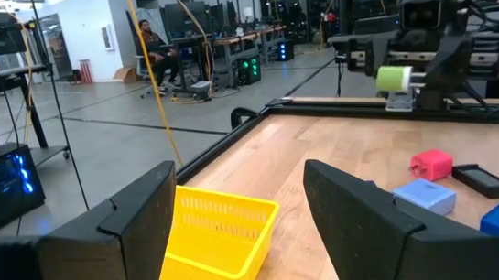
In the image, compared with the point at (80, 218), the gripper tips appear higher.
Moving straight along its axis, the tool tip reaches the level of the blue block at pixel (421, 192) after 209 millimetres.
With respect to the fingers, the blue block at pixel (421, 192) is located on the right.
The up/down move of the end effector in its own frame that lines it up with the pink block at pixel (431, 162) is 143 millimetres down.
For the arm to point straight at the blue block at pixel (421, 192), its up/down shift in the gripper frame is 151 millimetres down.
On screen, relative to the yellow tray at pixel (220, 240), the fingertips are higher.
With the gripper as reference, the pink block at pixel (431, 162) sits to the right.
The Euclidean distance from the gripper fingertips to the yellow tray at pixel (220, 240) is 289 millimetres.
